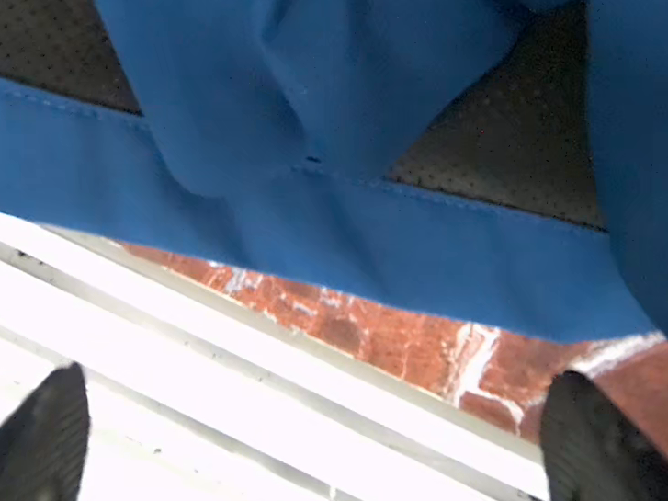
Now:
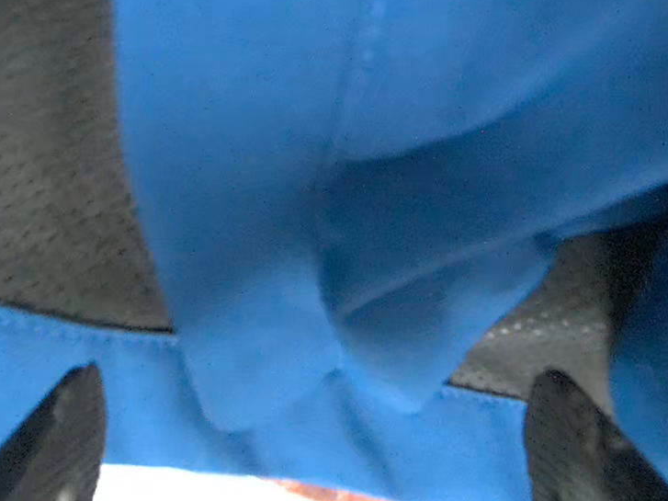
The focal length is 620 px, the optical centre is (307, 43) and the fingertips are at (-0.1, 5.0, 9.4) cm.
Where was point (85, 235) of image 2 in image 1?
[70, 22]
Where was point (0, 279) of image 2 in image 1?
[0, 55]
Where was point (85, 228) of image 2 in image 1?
[70, 16]
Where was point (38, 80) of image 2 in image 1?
out of view
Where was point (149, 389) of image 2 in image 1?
[132, 163]
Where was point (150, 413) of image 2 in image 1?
[135, 189]
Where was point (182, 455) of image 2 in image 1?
[169, 234]
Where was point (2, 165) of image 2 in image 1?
out of view
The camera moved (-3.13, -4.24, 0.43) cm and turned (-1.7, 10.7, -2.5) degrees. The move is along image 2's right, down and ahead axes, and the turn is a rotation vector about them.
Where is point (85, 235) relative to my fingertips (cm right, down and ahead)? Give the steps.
Match in image 1: (70, 22)
Lens distortion: small
Corrected for the turn = (70, 22) rotated by (1.7, -10.7, 2.5) degrees = (-74, -13)
Disparity in y = -13 − 235 = -248 px
Pixels from centre = -13 − 43 = -56 px
Depth = (focal length × move down − pixels from centre × move ahead) ÷ disparity = (620 × (-4.24) − (-56) × 0.43) ÷ (-248) = (-2628.8 − (-24.08)) ÷ (-248) = -2604.72 ÷ (-248) = 10.5 cm
Right of the camera ≈ -3.7 cm
Down from the camera ≈ 3.0 cm
From the fingertips = (right, down, depth) − fingertips = (-3.7, 3.0, 10.5) − (-0.1, 5.0, 9.4) = (-3.6, -2.0, 1.1) cm
Would the fingertips close on that exact spot? no
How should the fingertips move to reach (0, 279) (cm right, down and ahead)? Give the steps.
Match in image 1: (0, 55)
Lens distortion: small
Corrected for the turn = (0, 55) rotated by (1.7, -10.7, 2.5) degrees = (-161, 19)
Disparity in y = 19 − 279 = -260 px
Pixels from centre = 19 − 43 = -24 px
Depth = (focal length × move down − pixels from centre × move ahead) ÷ disparity = (620 × (-4.24) − (-24) × 0.43) ÷ (-260) = (-2628.8 − (-10.32)) ÷ (-260) = -2618.48 ÷ (-260) = 10.1 cm
Right of the camera ≈ -5.0 cm
Down from the camera ≈ 3.6 cm
From the fingertips = (right, down, depth) − fingertips = (-5.0, 3.6, 10.1) − (-0.1, 5.0, 9.4) = (-4.9, -1.4, 0.7) cm
Would the fingertips close on that exact spot? maybe
